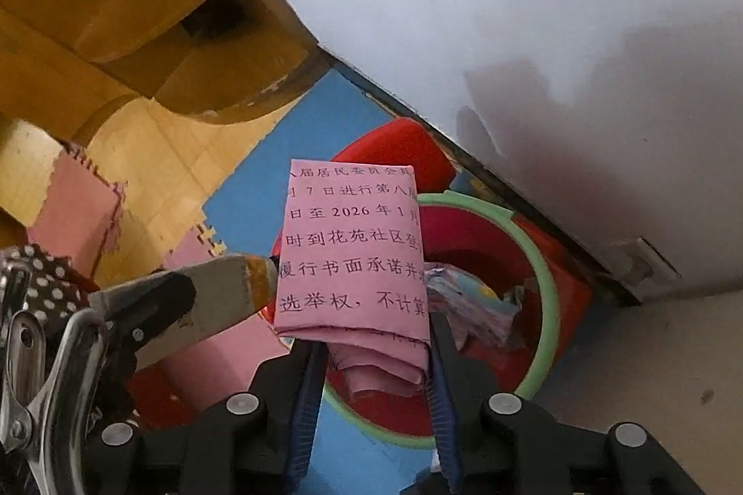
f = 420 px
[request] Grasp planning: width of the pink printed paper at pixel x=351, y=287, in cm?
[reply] 3.9 cm
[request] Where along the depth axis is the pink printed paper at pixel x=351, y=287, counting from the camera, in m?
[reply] 0.109 m
